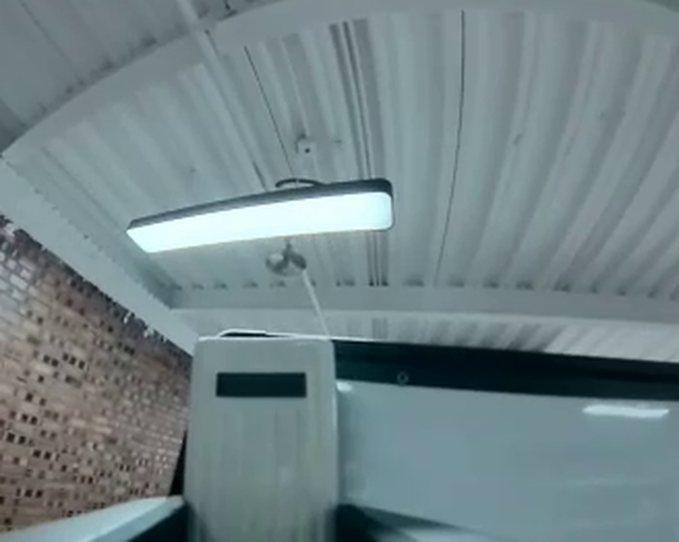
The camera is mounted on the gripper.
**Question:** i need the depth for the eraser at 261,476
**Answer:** 7.9 centimeters

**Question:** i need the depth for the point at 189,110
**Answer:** 124.2 centimeters

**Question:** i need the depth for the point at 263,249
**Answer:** 202.8 centimeters

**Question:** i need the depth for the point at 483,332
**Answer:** 266.4 centimeters

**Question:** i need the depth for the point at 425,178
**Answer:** 151.2 centimeters

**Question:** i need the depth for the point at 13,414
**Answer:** 93.8 centimeters

